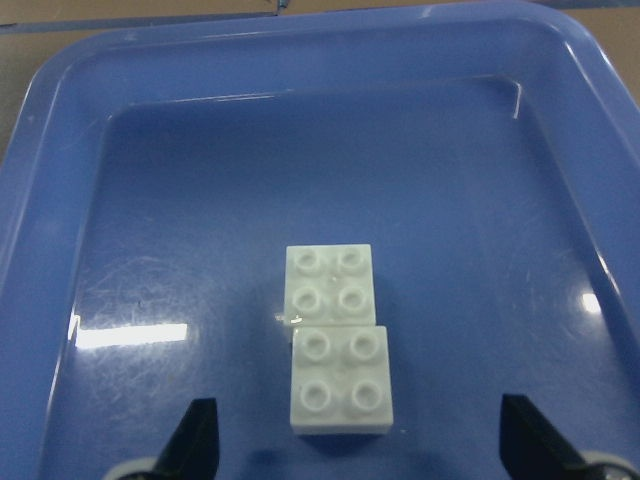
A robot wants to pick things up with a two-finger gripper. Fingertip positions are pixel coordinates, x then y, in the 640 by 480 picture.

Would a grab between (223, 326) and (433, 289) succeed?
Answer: Yes

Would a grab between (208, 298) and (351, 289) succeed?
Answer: No

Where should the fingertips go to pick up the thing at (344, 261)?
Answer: [[258, 343], [411, 339]]

